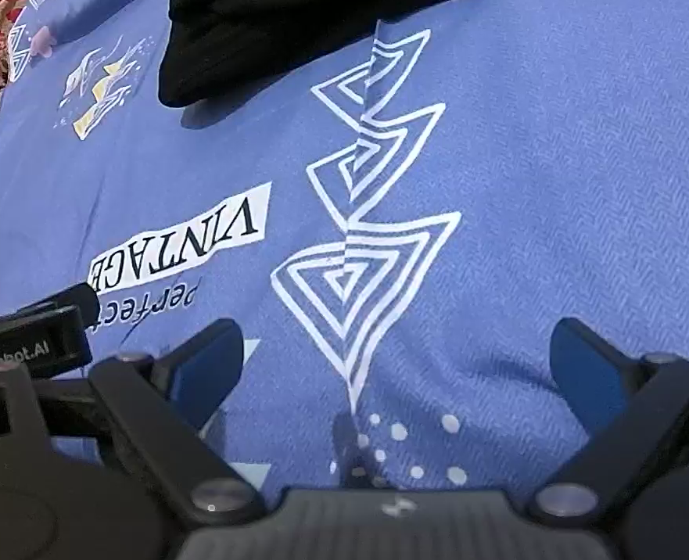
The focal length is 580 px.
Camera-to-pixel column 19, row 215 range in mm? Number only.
510

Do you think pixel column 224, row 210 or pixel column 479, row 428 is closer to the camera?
pixel column 479, row 428

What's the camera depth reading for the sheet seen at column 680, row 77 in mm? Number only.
178

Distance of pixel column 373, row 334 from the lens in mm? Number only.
210

